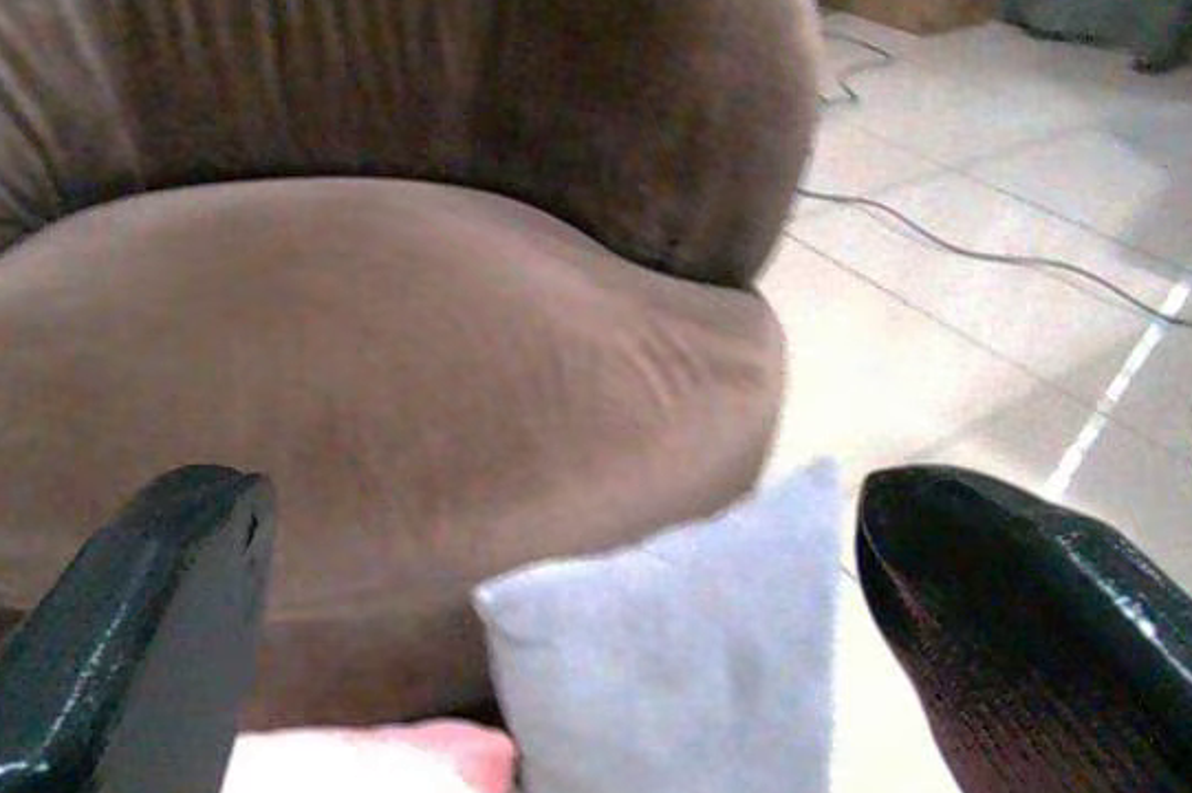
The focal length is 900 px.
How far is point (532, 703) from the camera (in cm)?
49.8
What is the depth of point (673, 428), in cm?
59.8
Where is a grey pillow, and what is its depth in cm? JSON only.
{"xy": [662, 666], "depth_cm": 48.7}
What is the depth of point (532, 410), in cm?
57.5
